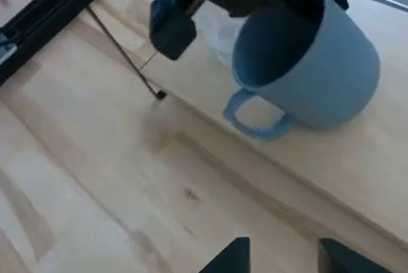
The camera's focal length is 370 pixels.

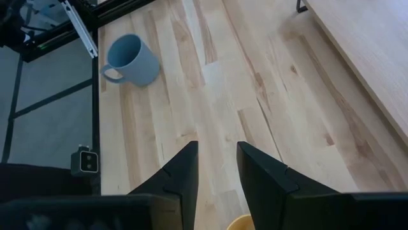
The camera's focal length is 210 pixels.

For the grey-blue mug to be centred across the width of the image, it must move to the right.
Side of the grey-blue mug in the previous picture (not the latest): right.
